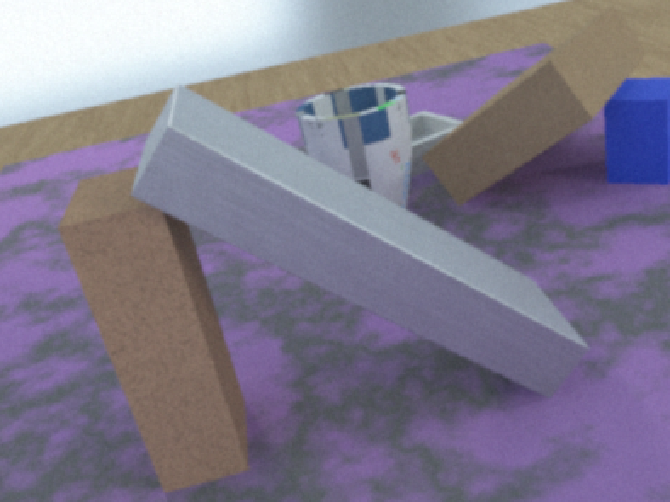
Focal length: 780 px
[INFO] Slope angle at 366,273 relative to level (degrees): 90
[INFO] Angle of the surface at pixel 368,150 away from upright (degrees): 5
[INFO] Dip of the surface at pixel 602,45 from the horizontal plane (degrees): 57
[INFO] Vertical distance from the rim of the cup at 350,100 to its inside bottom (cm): 6.7
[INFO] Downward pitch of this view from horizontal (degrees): 25
